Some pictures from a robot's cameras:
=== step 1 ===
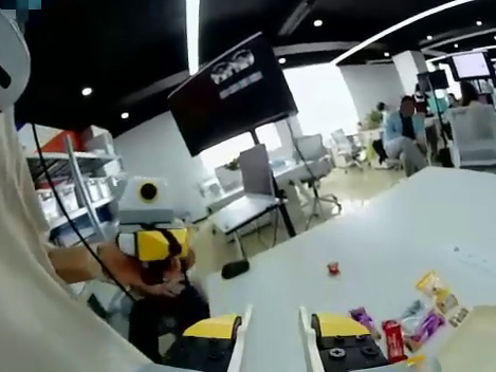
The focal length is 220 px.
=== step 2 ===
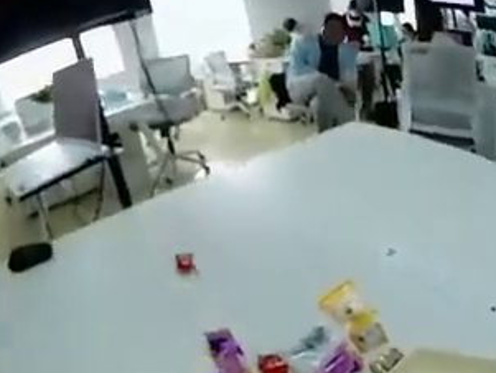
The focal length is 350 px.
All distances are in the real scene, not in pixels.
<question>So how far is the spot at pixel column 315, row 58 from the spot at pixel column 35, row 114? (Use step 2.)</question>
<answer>~7.1 ft</answer>
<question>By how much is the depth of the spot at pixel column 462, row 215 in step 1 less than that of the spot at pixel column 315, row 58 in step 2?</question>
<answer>6.6 ft</answer>
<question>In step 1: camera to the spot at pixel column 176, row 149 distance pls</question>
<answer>~14.0 ft</answer>
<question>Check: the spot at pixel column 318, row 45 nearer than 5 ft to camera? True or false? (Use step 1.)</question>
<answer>false</answer>
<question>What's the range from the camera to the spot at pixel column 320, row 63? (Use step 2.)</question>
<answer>~8.3 ft</answer>
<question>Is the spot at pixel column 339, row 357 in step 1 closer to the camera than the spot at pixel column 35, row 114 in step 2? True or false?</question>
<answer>true</answer>
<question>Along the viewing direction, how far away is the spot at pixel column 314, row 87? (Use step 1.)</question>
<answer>~14.7 ft</answer>
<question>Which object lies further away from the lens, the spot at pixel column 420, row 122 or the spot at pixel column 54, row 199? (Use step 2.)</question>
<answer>the spot at pixel column 54, row 199</answer>
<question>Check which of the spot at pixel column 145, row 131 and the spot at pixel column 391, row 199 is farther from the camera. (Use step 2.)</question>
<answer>the spot at pixel column 145, row 131</answer>
